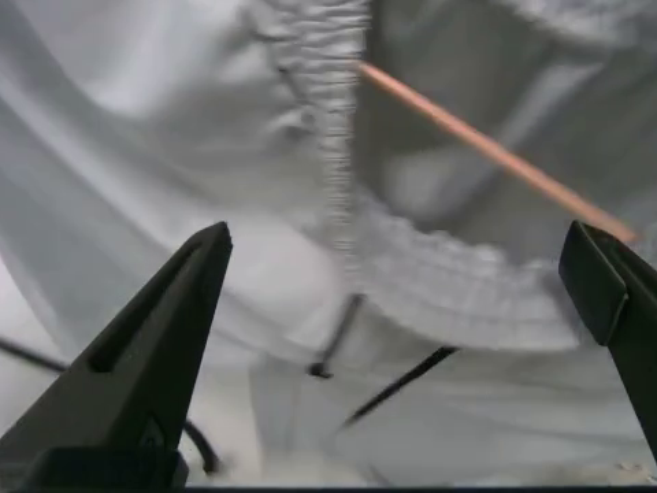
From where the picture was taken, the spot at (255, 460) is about 0.959 metres away.
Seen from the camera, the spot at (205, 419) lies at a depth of 0.997 metres.
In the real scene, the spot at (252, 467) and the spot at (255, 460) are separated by 0.015 metres, point to point.
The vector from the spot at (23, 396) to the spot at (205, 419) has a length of 0.363 metres.
